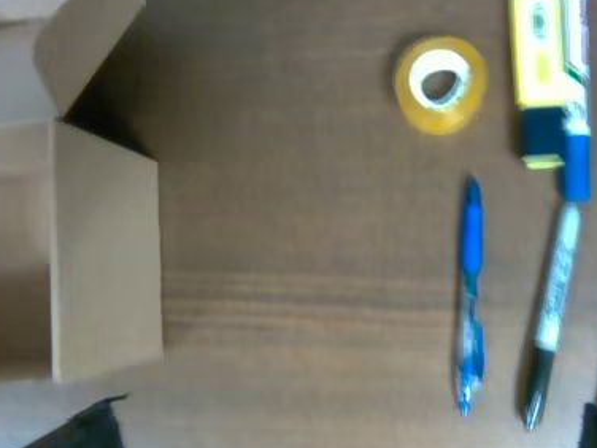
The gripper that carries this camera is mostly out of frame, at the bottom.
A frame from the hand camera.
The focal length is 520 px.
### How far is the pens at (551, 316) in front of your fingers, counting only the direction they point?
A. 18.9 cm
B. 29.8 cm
A. 18.9 cm

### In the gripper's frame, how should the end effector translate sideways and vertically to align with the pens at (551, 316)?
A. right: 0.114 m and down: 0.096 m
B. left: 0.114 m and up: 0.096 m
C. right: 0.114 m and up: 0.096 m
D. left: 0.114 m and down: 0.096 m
A. right: 0.114 m and down: 0.096 m

